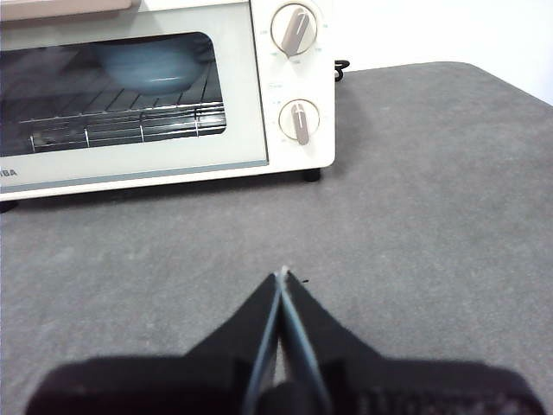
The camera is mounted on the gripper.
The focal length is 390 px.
The point at (540, 210) — depth?
Answer:
34.3 cm
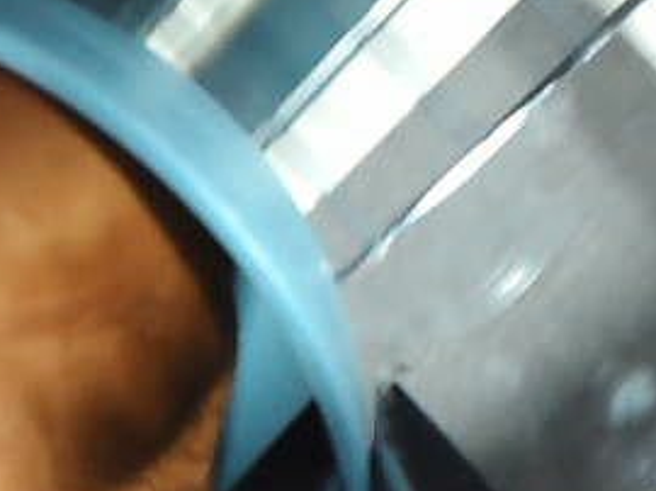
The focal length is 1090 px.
The point at (538, 232) — depth?
Answer:
25.2 cm
